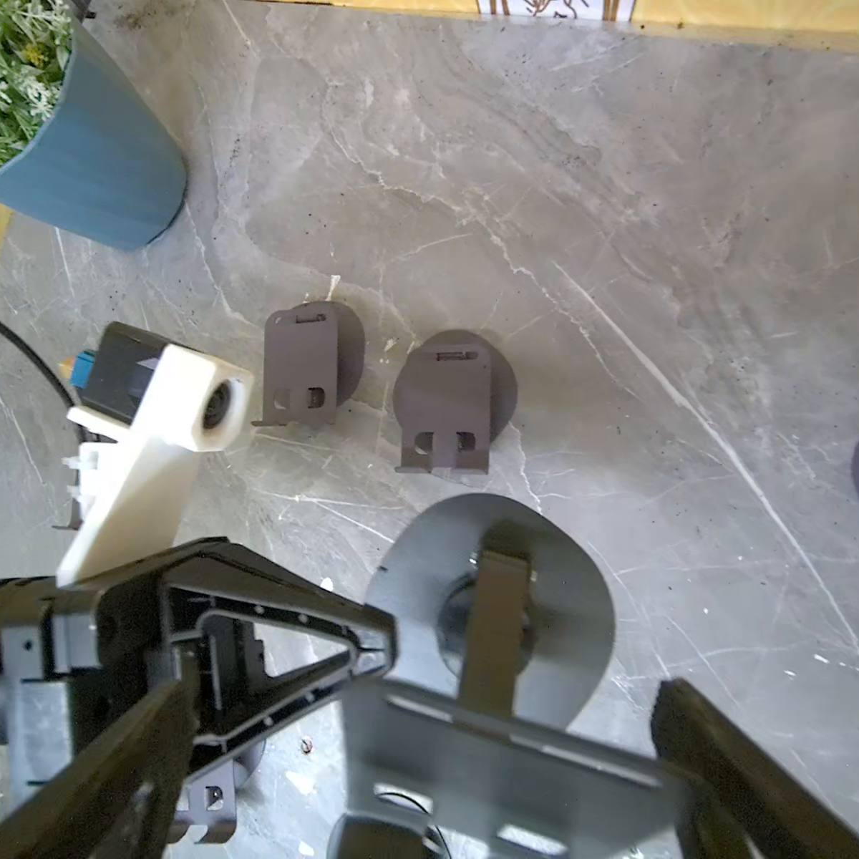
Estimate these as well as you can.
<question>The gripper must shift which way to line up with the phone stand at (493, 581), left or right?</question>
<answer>Right.</answer>
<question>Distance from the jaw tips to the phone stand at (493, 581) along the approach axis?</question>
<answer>52 millimetres.</answer>
